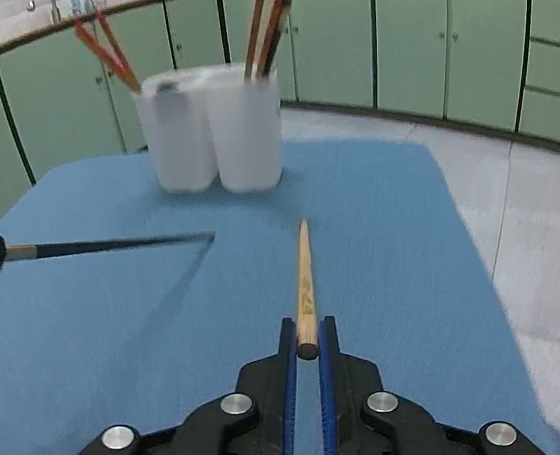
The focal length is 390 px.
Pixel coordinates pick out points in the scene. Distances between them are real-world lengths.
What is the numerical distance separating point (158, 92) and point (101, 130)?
1464mm

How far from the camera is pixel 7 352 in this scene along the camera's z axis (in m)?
0.252

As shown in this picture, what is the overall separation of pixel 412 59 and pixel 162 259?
171.6 cm

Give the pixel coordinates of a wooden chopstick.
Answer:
[305, 286]

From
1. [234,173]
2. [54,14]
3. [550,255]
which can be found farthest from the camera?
[54,14]

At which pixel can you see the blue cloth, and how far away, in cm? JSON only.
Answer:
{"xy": [368, 192], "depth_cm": 38.2}

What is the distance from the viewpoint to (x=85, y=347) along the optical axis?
0.834ft

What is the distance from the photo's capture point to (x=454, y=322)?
23.7 centimetres

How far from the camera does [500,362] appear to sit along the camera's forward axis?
204 mm

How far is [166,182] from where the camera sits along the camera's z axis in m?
0.423

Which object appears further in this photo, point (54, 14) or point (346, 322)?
point (54, 14)

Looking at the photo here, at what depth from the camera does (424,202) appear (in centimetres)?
35.9

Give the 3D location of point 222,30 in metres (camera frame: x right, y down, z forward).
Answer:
(-0.362, -1.192, 2.098)

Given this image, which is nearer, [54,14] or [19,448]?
[19,448]

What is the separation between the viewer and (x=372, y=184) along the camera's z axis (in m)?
0.397

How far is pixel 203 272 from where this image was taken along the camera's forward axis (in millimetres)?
312

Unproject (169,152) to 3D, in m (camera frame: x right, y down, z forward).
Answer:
(-0.119, -0.080, 0.396)

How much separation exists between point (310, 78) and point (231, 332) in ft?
6.478

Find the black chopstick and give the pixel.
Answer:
(106, 245)

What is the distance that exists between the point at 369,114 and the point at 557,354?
61.73 inches
